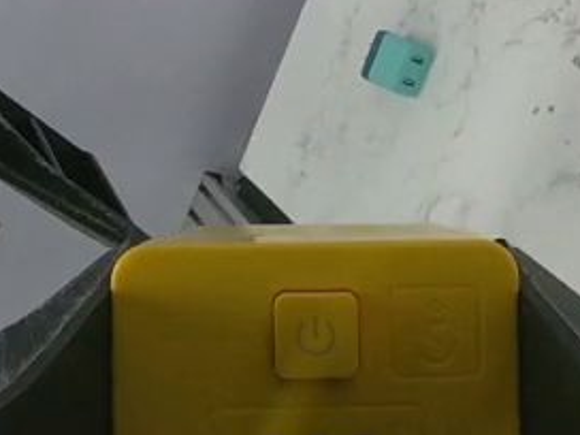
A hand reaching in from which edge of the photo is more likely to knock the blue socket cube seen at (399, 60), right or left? right
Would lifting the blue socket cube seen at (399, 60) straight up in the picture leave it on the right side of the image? yes
